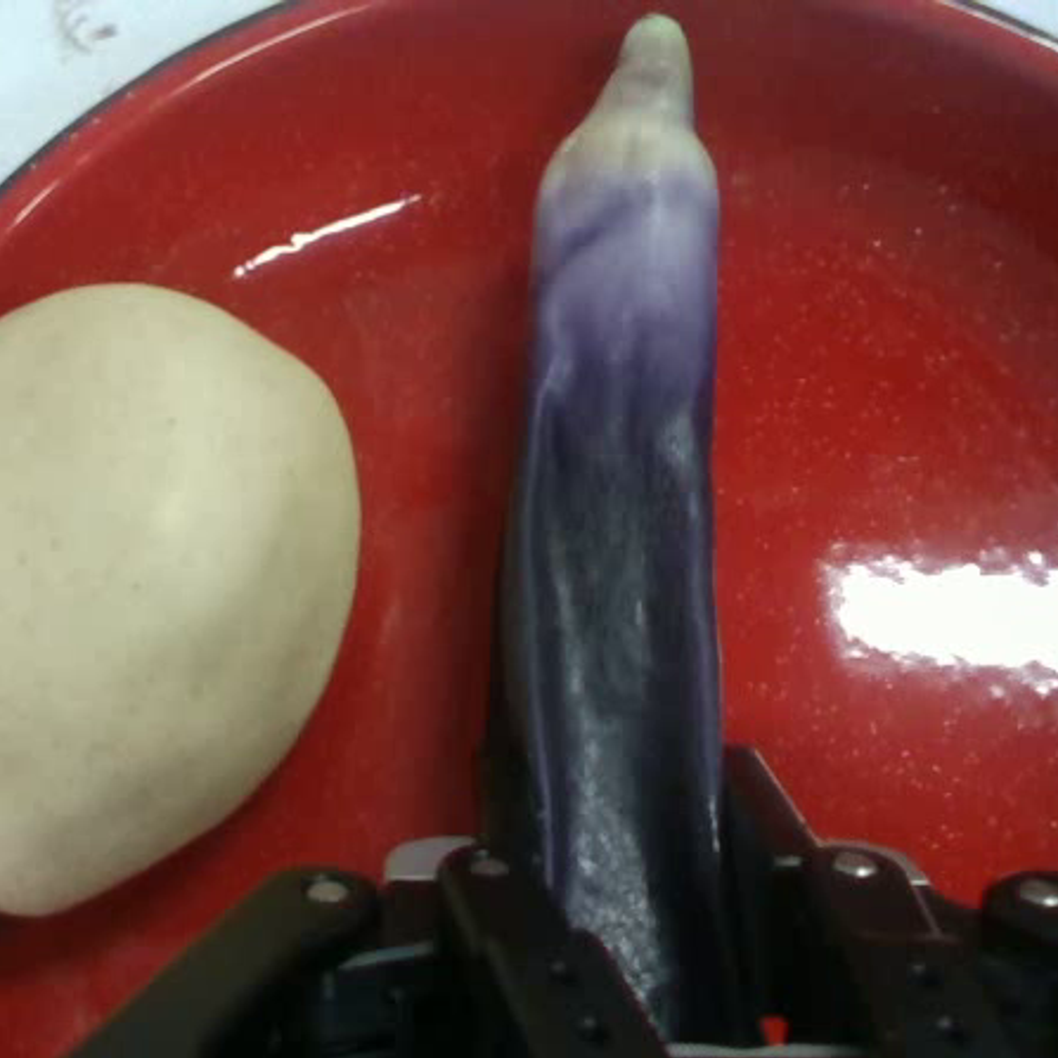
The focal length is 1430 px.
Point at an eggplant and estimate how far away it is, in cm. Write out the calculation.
Position in the image: (604, 768)
Edge pixels: (508, 534), (712, 528)
Apparent size = sqrt((712 - 508)**2 + (534 - 528)**2) = 204 px
Real size ~ 2.7 cm
Distance = focal length * real size / apparent size = 1430 * 2.7 / 204 = 18.9 cm
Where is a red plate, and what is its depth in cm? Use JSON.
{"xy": [325, 171], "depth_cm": 26.0}
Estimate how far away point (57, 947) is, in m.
0.226
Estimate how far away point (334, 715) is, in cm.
23.8
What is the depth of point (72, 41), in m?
0.291
